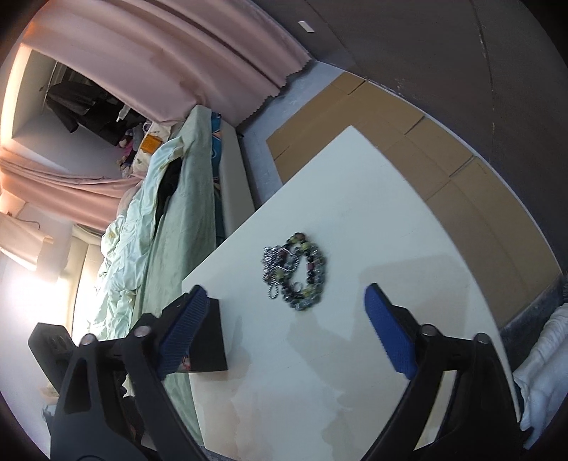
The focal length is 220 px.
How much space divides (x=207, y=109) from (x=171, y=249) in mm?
1188

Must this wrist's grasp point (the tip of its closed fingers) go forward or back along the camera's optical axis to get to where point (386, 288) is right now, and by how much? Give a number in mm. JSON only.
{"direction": "forward", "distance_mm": 37}

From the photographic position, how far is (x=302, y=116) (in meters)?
1.151

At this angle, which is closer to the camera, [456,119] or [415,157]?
[456,119]

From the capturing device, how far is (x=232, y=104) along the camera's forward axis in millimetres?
1388

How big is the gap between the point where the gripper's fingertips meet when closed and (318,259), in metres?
0.095

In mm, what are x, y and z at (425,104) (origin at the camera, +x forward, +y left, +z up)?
(580, -515, 451)

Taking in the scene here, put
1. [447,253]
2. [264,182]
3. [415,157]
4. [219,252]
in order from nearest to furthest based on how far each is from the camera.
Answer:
[447,253]
[219,252]
[415,157]
[264,182]

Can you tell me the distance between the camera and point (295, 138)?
3.675 ft

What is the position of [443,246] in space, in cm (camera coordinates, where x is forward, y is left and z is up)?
(14.1, -12.7, -1.6)

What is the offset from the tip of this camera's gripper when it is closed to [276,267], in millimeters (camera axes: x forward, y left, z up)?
(122, 11, -10)

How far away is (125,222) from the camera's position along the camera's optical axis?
1160 mm

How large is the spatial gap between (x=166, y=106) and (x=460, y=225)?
1.686m

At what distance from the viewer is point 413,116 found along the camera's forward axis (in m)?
0.663

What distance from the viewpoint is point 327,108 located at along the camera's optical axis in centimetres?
102.5

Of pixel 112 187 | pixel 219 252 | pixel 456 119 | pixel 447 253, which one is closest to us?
pixel 447 253

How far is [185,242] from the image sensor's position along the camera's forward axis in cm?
54.7

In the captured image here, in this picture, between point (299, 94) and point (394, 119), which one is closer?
point (394, 119)

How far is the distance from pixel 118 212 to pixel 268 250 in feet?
6.362

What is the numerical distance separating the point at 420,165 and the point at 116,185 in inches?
88.41

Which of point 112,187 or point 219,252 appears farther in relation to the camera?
point 112,187

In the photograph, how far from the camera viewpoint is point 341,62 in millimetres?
958

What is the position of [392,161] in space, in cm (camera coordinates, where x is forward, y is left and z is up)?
(68.4, -38.5, 23.6)

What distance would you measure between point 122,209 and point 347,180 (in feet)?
6.195

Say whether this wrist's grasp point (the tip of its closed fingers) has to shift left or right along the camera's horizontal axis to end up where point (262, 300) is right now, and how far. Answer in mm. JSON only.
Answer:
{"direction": "left", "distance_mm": 28}

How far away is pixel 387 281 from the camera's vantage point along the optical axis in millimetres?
168

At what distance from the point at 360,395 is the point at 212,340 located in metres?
0.215
